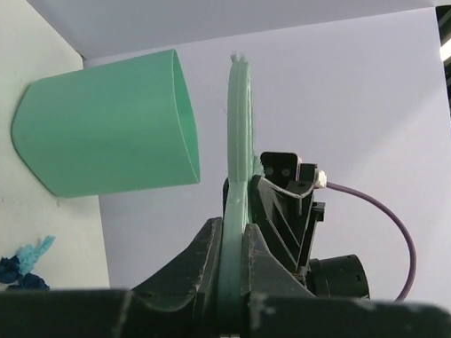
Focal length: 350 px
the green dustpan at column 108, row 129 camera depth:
52.2 cm
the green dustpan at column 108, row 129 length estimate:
32.9 cm
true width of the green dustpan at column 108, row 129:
20.9 cm
